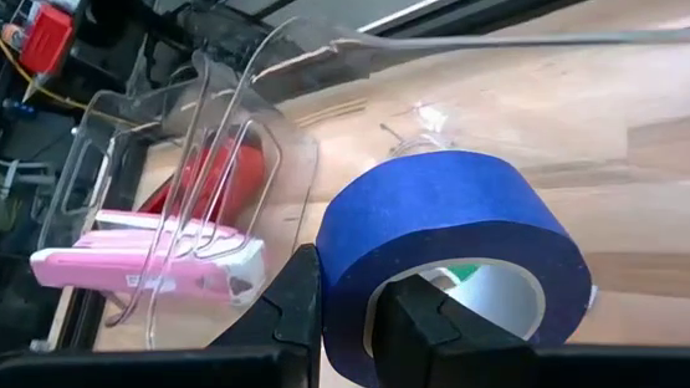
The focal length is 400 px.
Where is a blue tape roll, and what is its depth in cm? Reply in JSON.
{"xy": [443, 205], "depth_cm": 7.8}
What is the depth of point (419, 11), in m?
0.256
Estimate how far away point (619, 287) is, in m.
0.156
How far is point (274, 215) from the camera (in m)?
0.318
